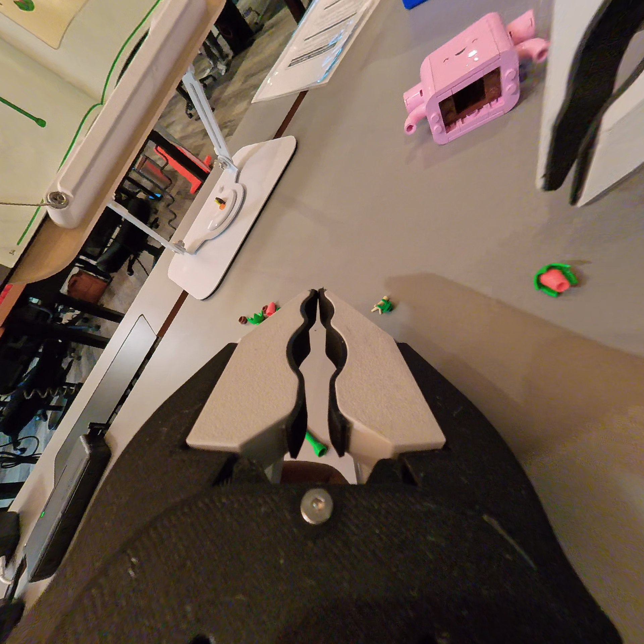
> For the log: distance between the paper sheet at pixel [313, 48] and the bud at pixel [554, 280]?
The distance is about 483 millimetres.
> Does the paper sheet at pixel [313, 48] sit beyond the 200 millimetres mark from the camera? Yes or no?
Yes
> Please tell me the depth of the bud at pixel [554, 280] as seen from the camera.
I'd say 118 millimetres.
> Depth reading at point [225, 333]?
About 264 millimetres.
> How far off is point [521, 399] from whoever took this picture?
That's 115 millimetres.
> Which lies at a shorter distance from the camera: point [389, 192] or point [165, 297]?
Pretty sure it's point [389, 192].
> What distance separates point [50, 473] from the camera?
Maybe 400 millimetres.
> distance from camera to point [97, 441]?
About 320 millimetres.
